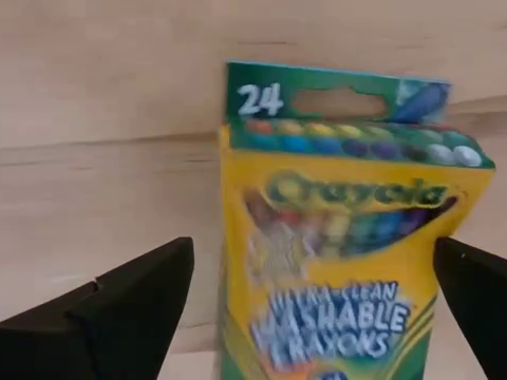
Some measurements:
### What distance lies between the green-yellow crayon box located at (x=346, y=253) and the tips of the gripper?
0.9 cm

